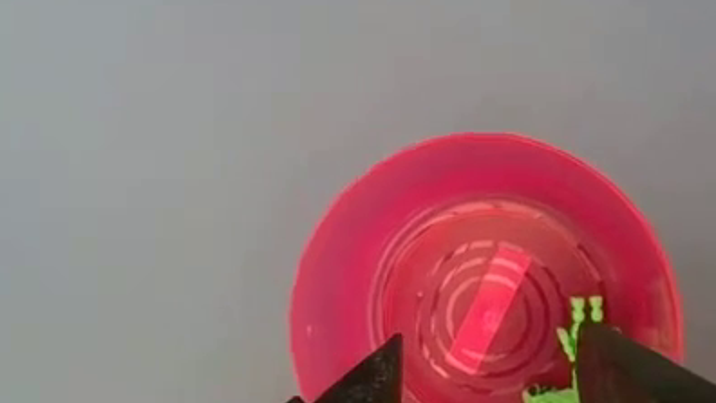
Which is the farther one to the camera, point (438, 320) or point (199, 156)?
point (199, 156)

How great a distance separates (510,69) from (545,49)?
0.046 ft

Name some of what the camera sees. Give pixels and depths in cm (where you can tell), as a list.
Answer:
- pink bowl [481,326]: 20.9 cm
- green skeleton trinket [565,393]

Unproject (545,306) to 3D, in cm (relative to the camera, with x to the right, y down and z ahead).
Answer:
(6.7, 3.7, 20.2)

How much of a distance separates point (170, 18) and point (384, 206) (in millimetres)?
137

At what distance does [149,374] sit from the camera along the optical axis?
257 mm

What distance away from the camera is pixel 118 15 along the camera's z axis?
0.278 meters

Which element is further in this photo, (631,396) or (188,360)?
(188,360)

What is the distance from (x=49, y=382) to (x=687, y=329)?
26.9 cm

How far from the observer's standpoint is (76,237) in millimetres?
275

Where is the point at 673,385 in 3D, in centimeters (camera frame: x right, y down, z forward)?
(4.3, 2.5, 7.4)

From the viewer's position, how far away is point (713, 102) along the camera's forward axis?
0.193 meters

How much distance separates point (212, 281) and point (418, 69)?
0.121 metres

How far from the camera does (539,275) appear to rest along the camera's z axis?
20.3 cm

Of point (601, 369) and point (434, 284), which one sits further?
point (434, 284)

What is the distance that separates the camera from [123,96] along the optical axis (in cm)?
27.3

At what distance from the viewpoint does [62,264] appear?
0.276 m

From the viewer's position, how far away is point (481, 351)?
0.208 m
